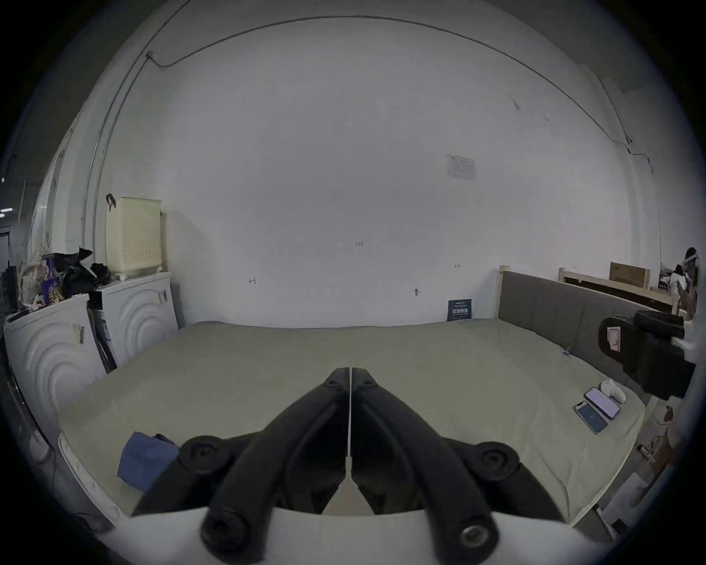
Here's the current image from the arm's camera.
The distance from the camera to the point at (192, 173) comes out to 1.01 metres.
The camera is separated from the point at (431, 259) by 1.16 metres.
The segment joining the point at (375, 294) and the point at (431, 259) has a length of 0.39 metres.
